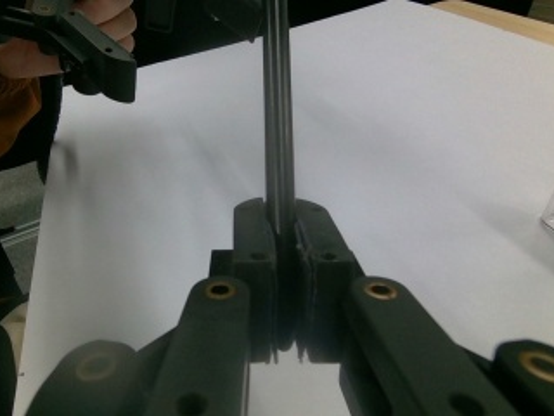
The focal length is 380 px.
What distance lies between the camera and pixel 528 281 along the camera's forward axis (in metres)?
0.20

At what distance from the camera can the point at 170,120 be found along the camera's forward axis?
1.222ft

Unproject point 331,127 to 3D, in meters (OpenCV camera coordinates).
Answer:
(0.046, -0.070, 0.331)

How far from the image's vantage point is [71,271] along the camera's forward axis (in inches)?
9.25

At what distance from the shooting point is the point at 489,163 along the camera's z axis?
0.27 meters

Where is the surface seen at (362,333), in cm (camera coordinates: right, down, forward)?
(1.4, 2.1, 6.5)

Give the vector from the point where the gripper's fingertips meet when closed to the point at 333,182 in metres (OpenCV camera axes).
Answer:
(0.041, -0.024, 0.164)

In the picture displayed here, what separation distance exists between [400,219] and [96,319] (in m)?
0.19

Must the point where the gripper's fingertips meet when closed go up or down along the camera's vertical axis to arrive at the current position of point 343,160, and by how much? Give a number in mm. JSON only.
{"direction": "up", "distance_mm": 43}

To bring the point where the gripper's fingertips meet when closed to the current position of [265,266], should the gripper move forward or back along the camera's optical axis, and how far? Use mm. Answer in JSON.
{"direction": "back", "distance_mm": 37}

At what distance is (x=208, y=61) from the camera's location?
1.564 ft

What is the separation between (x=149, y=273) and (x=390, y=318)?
0.638 feet

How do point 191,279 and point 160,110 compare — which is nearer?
point 191,279

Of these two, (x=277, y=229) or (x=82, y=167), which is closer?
(x=277, y=229)

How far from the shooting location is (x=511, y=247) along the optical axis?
0.22 metres

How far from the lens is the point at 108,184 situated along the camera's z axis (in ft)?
0.99

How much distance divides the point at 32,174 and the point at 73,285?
5.174 feet

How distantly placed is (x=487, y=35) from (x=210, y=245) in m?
0.39

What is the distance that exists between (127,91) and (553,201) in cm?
23.0

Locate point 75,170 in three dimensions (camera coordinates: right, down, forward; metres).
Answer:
(-0.182, -0.034, 0.323)

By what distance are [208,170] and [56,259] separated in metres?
0.13

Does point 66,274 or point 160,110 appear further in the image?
point 160,110

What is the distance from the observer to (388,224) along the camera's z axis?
0.794 feet

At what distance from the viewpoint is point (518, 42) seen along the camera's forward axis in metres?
0.41

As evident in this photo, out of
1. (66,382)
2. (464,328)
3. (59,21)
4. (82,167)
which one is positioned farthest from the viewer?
(82,167)

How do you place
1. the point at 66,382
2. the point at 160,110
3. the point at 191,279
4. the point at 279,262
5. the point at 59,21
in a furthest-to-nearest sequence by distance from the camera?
the point at 160,110
the point at 191,279
the point at 59,21
the point at 279,262
the point at 66,382

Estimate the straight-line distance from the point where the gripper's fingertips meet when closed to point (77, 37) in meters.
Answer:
0.12
